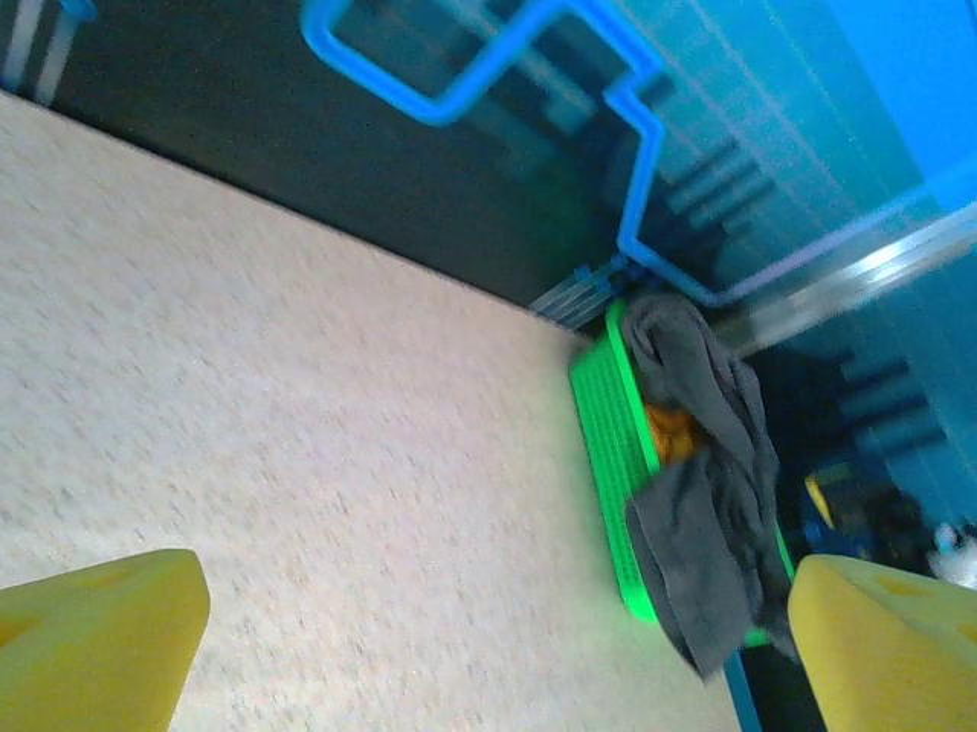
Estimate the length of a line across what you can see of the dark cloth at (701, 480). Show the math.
Real size ~ 34.6 cm
Endpoints: (685, 299), (719, 668)
Size in pixels = sqrt((719 - 685)**2 + (668 - 299)**2) = 371 px
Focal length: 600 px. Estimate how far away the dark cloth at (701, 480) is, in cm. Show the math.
Distance from the camera = focal length * real size / size in pixels = 600 * 34.6 / 371 = 56.0 cm
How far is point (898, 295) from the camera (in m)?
0.705
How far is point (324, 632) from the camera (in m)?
0.382
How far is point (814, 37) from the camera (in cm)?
45.8
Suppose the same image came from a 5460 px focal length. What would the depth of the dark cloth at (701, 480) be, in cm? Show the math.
Distance from the camera = focal length * real size / size in pixels = 5460 * 34.6 / 371 = 509.2 cm
